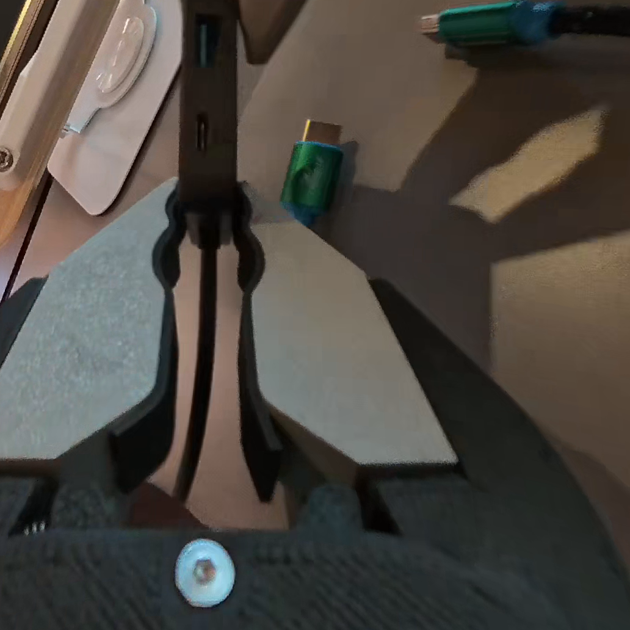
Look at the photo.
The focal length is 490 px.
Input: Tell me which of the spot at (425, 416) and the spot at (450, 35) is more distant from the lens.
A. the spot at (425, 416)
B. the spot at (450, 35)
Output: B.
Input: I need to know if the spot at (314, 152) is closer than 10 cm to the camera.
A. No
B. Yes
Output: A.
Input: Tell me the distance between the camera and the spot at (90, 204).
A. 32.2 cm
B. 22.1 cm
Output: A.
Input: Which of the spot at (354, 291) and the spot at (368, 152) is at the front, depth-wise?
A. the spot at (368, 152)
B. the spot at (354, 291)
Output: B.
